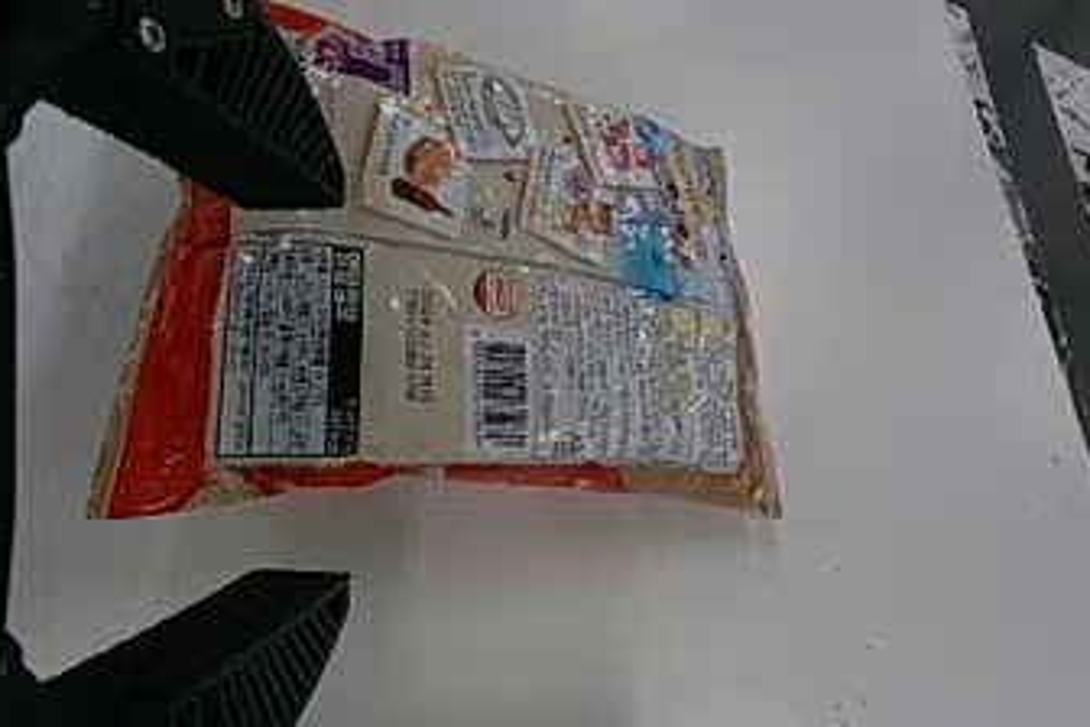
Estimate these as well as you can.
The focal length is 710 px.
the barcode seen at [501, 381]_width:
1.7 cm
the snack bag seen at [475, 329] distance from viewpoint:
21.1 cm
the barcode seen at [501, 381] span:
3.2 cm
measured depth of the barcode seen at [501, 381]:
21.2 cm
